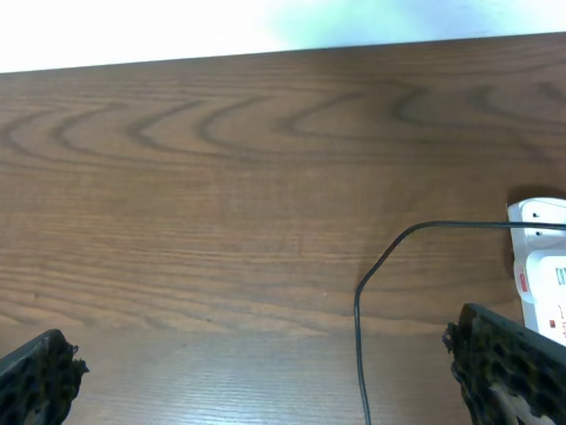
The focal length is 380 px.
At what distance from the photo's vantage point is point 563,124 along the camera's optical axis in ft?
1.527

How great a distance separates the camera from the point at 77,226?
0.467m

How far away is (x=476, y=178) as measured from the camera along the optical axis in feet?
1.496

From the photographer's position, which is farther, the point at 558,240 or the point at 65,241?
the point at 65,241

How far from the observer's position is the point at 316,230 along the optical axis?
451mm

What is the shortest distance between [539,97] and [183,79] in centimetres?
43.7

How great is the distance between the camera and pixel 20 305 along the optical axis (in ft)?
1.473

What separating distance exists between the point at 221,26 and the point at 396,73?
22.4cm

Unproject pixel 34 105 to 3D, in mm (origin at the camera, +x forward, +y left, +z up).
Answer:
(508, 351, 151)

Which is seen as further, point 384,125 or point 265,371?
point 384,125

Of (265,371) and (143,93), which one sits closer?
(265,371)

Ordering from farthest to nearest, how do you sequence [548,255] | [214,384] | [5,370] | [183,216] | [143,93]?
[143,93]
[183,216]
[214,384]
[548,255]
[5,370]

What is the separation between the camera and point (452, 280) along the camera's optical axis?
433mm

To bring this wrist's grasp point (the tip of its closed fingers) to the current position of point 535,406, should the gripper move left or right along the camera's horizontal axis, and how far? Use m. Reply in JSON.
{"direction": "right", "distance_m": 0.055}

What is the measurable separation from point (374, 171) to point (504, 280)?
0.590 ft

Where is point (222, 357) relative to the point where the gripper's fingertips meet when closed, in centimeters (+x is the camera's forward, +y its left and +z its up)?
(33.1, 6.0, -12.8)

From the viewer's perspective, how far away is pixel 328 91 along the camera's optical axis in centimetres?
48.9

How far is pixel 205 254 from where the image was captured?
1.481 feet

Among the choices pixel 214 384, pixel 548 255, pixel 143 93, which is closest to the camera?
pixel 548 255

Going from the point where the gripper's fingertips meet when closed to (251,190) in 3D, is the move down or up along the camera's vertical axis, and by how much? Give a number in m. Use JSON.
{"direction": "up", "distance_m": 0.061}

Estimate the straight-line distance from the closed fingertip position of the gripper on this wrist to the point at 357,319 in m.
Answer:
0.354

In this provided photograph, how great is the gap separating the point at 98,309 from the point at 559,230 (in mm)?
510

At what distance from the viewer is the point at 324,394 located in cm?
41.3

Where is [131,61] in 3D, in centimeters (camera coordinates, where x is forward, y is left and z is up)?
(51.4, 21.1, 21.0)

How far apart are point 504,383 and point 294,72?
0.468 meters

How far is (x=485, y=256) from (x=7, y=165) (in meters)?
0.610

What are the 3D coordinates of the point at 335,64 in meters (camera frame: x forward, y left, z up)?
(0.496, -0.066, 0.190)
